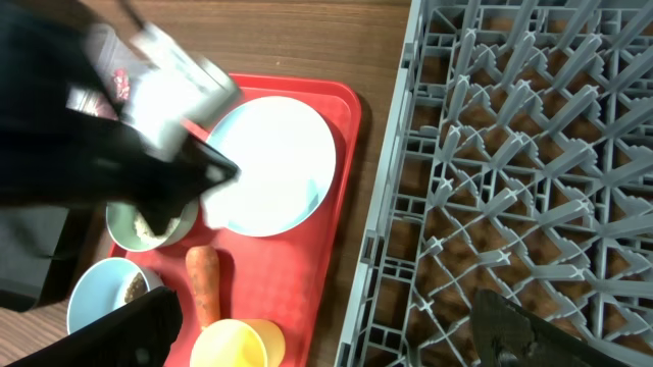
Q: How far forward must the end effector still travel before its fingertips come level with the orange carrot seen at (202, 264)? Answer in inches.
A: In the pointing direction, the distance still to close between the jaws and the orange carrot seen at (202, 264) is 9.3 inches.
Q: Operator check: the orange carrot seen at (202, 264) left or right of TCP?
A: The lateral correction needed for the orange carrot seen at (202, 264) is to the left.
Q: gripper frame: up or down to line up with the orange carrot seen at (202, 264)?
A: In the tool frame, pointing straight at the orange carrot seen at (202, 264) requires the gripper to move down.
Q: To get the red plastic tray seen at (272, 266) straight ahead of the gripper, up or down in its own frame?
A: In the tool frame, pointing straight at the red plastic tray seen at (272, 266) requires the gripper to move down.
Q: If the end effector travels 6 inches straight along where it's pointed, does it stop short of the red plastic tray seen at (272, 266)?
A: yes
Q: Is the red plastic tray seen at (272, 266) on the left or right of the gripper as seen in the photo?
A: To center on the red plastic tray seen at (272, 266), the arm must translate left.
